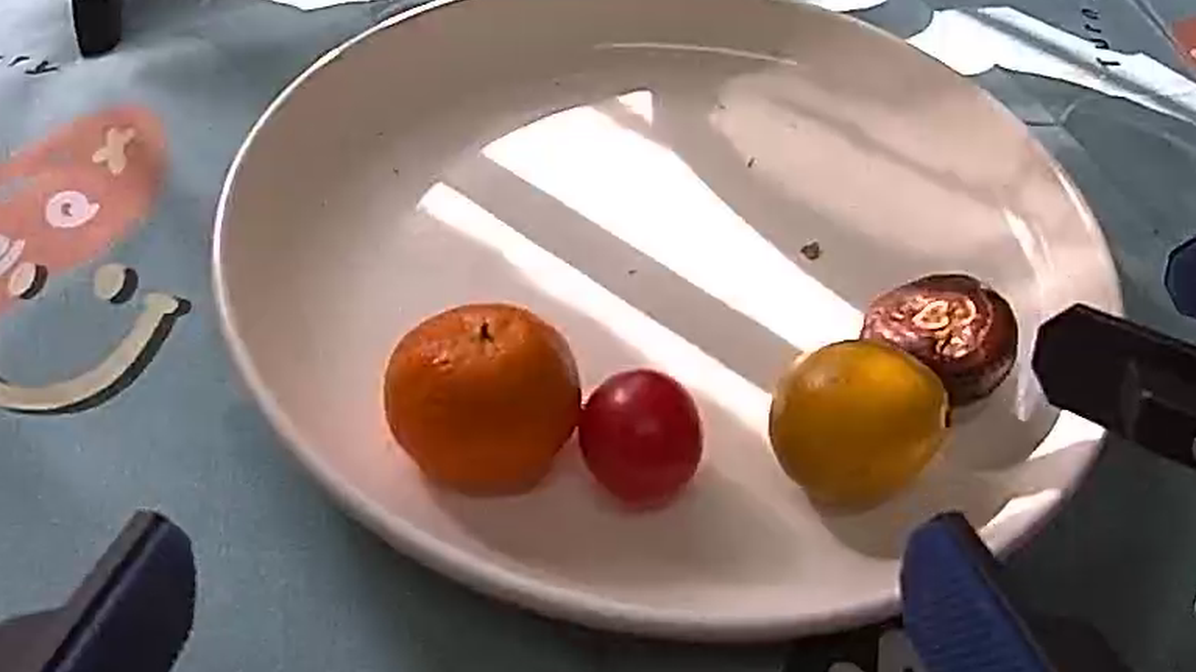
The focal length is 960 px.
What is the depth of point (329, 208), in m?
0.282
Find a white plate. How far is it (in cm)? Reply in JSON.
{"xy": [679, 170], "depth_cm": 31.2}
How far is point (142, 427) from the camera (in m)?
0.235
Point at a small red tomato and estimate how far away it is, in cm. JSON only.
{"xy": [635, 423], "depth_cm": 21.1}
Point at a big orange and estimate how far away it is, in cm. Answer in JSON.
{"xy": [479, 387], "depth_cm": 20.4}
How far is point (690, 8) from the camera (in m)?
0.351
